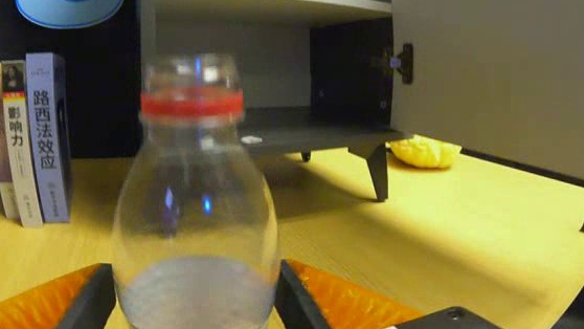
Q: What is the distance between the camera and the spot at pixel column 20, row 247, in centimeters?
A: 30.1 cm.
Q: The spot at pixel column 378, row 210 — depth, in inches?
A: 21.3 in.
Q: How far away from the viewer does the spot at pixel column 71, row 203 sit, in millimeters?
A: 441 mm.
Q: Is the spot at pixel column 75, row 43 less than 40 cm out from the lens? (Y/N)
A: N.
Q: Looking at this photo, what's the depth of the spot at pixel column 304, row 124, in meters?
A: 0.529 m.
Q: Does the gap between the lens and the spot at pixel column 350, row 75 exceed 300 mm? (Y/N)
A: Y.
